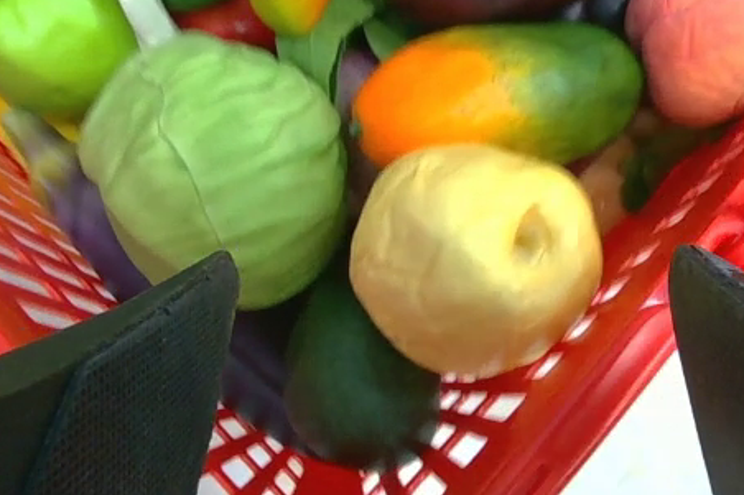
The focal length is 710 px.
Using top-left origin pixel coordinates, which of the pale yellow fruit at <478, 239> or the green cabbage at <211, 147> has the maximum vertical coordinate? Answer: the pale yellow fruit
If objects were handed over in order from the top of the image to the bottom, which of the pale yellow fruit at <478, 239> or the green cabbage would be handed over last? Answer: the pale yellow fruit
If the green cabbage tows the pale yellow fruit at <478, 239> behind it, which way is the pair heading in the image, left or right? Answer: left
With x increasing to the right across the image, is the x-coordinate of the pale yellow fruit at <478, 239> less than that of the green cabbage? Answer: no
